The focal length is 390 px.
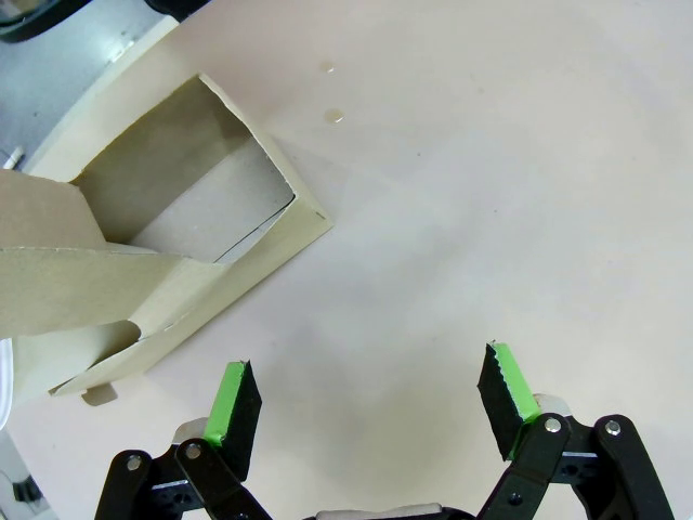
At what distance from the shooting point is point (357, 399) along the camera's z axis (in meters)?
0.237

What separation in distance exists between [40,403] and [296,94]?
1.182 ft

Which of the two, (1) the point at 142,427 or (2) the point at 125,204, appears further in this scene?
(1) the point at 142,427

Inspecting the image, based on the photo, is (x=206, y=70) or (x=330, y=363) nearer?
(x=330, y=363)

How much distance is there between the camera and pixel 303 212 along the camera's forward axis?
18.5cm

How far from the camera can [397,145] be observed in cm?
24.3

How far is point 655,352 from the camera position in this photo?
209mm

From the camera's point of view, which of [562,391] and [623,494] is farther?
[562,391]

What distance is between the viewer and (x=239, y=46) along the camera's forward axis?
10.42 inches

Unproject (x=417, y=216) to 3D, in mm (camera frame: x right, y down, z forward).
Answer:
(44, -31, 239)

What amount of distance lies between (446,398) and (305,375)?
3.54 inches

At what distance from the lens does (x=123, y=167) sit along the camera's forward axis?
0.627ft

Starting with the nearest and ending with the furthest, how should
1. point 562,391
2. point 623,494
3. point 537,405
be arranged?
point 623,494, point 537,405, point 562,391

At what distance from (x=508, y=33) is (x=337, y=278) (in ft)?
0.715

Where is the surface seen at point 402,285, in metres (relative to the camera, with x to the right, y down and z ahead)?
(0.034, 0.012, 0.238)

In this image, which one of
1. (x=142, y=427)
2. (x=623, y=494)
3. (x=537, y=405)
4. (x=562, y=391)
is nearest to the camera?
(x=623, y=494)

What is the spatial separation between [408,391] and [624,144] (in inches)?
8.98

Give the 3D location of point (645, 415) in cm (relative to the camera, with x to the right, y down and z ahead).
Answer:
(21.4, 10.7, 20.7)

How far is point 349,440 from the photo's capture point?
23.6 cm

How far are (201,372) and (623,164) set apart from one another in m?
0.328

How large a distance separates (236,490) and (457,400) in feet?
0.596

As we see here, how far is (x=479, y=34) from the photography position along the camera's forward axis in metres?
0.239

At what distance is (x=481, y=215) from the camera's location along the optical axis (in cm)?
23.3
